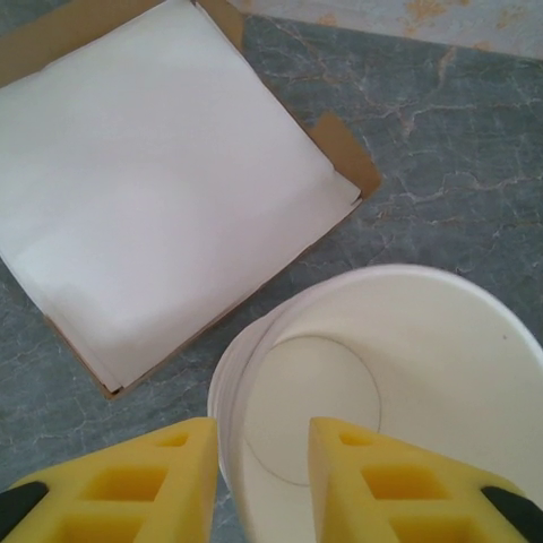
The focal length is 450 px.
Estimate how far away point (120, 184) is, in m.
0.280
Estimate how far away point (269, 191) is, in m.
0.298
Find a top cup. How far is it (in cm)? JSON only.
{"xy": [410, 373], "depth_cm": 16.3}
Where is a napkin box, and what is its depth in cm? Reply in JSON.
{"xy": [127, 181], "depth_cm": 28.1}
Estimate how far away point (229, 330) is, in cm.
30.0
